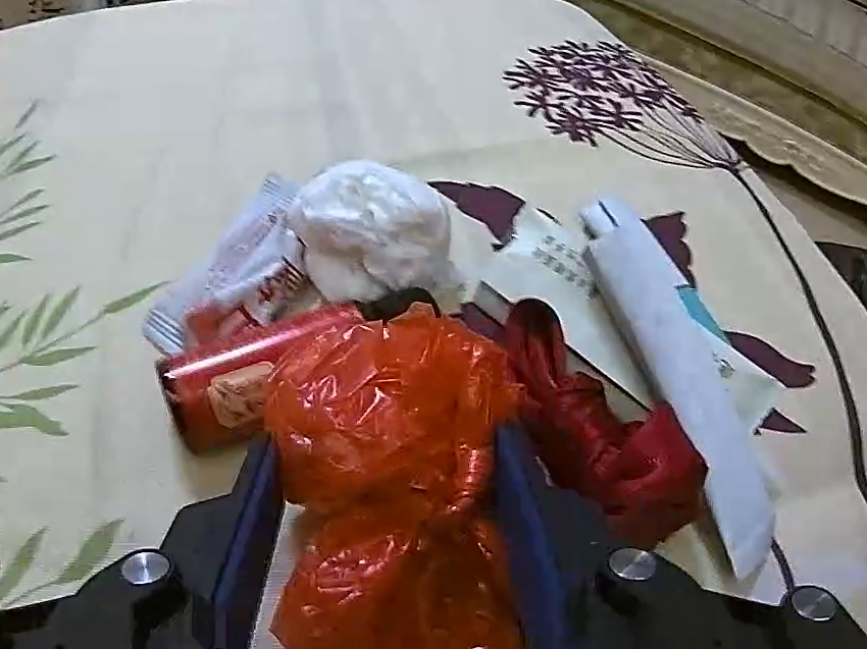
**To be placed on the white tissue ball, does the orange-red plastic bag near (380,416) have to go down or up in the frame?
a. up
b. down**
a

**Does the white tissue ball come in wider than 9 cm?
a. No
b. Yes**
a

